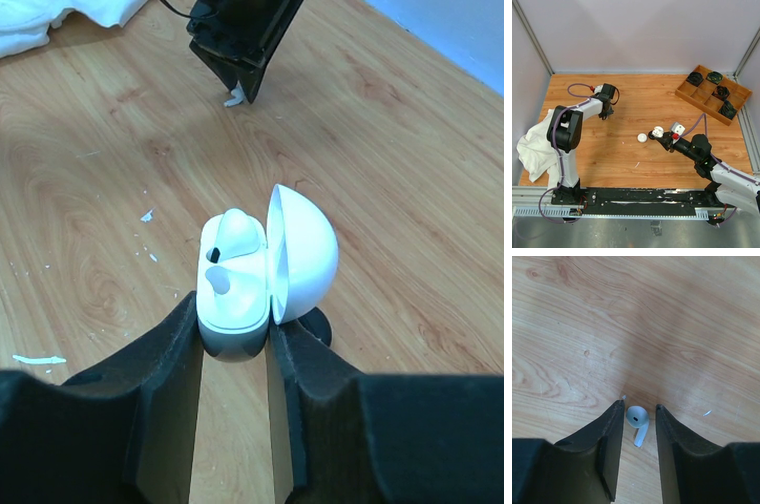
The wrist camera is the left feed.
The black disc at (324, 327) is how far from the white charging case at (235, 283), in cm? Answer in a sentence.
=> The distance from the white charging case at (235, 283) to the black disc at (324, 327) is 18.3 cm.
Please determine whether the surface at (208, 197) is closer to the camera than the white charging case at (235, 283). (yes/no)
=> no
what is distance of the surface at (430, 203) to the camera
In cm, please. Answer in a sentence.
=> The surface at (430, 203) lies at roughly 39.5 cm from the camera.
Could you estimate how far the black disc at (324, 327) is from the camera, in cm? Answer in a sentence.
=> Looking through the camera, the black disc at (324, 327) is about 28.6 cm away.
the surface at (156, 192) or the surface at (117, 389) nearer to camera
Answer in a sentence.
=> In this photo, of the surface at (156, 192) and the surface at (117, 389), the one closer to the camera is the surface at (117, 389).
Let me know the depth of the surface at (379, 221). In cm, please. Answer in a sentence.
=> From the viewpoint of this photo, the surface at (379, 221) is 37.5 cm away.
